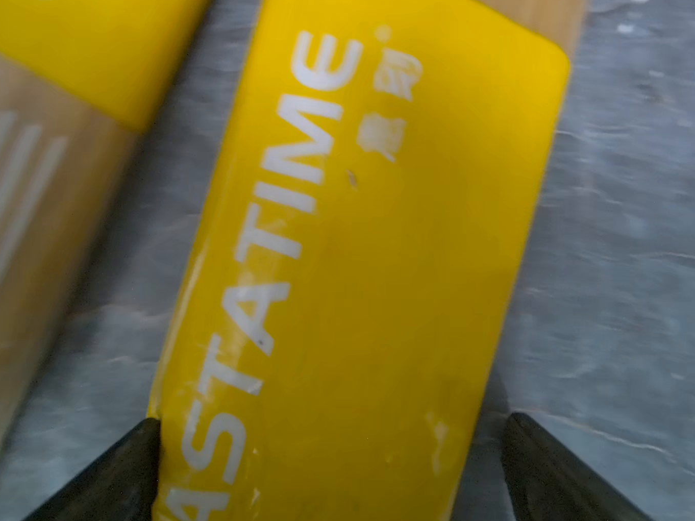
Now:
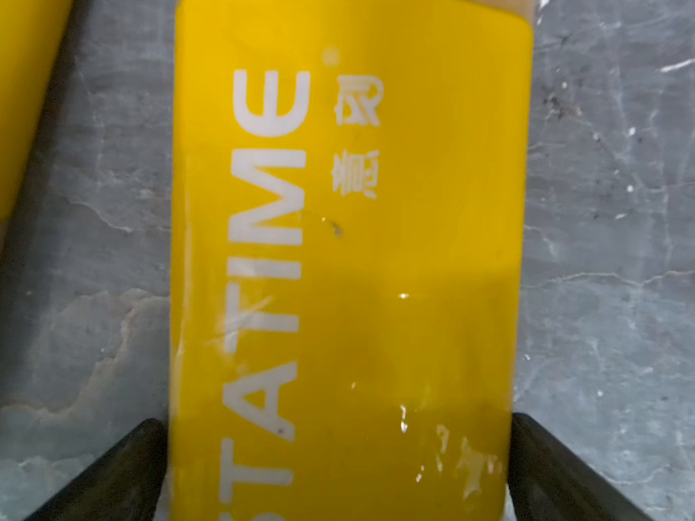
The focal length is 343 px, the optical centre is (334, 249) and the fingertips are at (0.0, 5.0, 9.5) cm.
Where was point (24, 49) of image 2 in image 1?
out of view
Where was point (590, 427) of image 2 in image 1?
[665, 410]
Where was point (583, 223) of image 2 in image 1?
[668, 204]
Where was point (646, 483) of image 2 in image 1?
out of view
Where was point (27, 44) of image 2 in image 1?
out of view
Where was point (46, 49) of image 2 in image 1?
out of view
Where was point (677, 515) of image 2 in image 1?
out of view
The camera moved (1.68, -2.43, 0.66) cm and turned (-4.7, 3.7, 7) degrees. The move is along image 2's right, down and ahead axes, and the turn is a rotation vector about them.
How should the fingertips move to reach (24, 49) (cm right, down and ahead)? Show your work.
Match in image 1: out of view, so can't triangulate
Estimated depth ≈ 8.0 cm
Right of the camera ≈ -7.3 cm
Down from the camera ≈ -4.4 cm
From the fingertips = (right, down, depth) − fingertips = (-7.3, -4.4, 8.0) − (0.0, 5.0, 9.5) = (-7.3, -9.4, -1.5) cm
Would closing now pinch that exact spot? no
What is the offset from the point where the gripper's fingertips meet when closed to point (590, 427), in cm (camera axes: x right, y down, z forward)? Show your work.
Match in image 1: (665, 410)
Lens distortion: small
With the camera's turn undone = (665, 410) rotated by (4.7, -3.7, -7) degrees = (630, 333)
Disparity in y = 333 − 427 = -94 px
Pixels from centre = 333 − 249 = 84 px
Depth = (focal length × move down − pixels from centre × move ahead) / disparity = (343 × (-2.43) − 84 × 0.66) / (-94) = (-833.49 − 55.44) / (-94) = -888.93 / (-94) = 9.5 cm
Right of the camera ≈ 7.0 cm
Down from the camera ≈ 4.6 cm
From the fingertips = (right, down, depth) − fingertips = (7.0, 4.6, 9.5) − (0.0, 5.0, 9.5) = (7.0, -0.4, 0.0) cm
Would closing now pinch that exact spot? no
